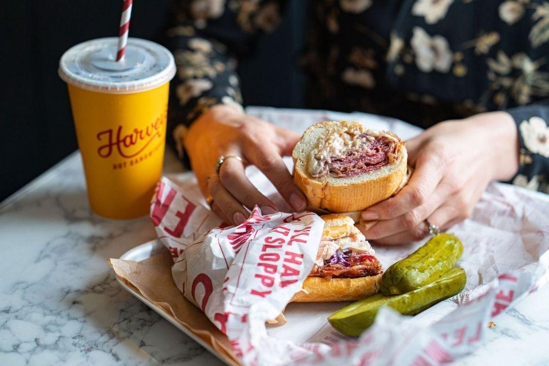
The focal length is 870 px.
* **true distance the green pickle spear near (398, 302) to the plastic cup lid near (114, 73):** 28.3 centimetres
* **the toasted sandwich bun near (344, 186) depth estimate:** 65.5 centimetres
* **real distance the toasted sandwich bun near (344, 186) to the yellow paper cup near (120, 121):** 18.6 centimetres
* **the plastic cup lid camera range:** 68.4 centimetres
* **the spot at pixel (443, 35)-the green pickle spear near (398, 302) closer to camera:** The green pickle spear near (398, 302)
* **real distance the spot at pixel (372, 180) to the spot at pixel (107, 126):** 21.5 centimetres
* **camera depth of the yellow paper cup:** 68.9 centimetres
